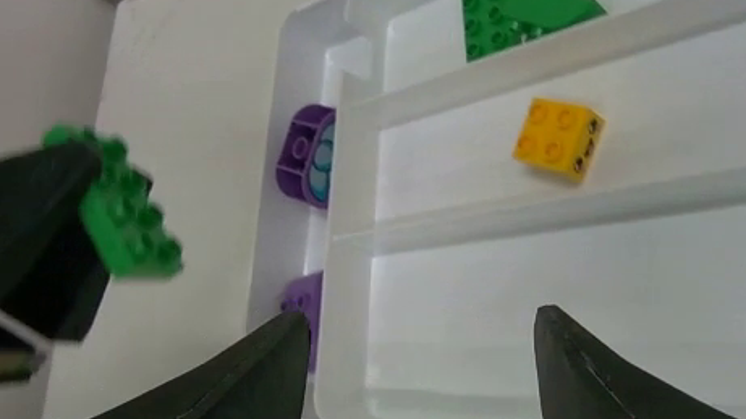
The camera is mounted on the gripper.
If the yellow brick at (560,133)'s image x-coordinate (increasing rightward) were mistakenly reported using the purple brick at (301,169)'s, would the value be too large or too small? Too small.
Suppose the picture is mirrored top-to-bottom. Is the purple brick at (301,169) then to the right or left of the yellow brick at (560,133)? Left.
